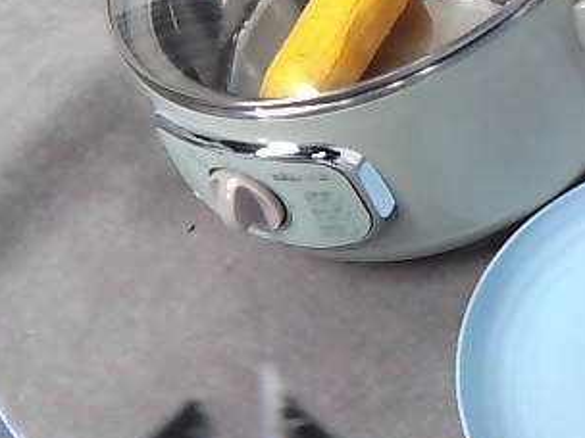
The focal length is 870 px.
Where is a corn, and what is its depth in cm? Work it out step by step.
Position in the image: (356, 2)
Endpoints: (306, 4), (378, 47)
Size in pixels = √((378 - 306)² + (47 - 4)²) = 84 px
Physical size ≈ 4.2 cm
Distance from the camera = focal length × physical size / size in pixels = 870 × 4.2 / 84 = 43.5 cm
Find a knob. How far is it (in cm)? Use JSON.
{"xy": [247, 204], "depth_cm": 38.3}
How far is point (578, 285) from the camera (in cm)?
38.7
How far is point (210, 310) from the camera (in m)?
0.473
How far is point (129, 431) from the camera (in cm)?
45.4
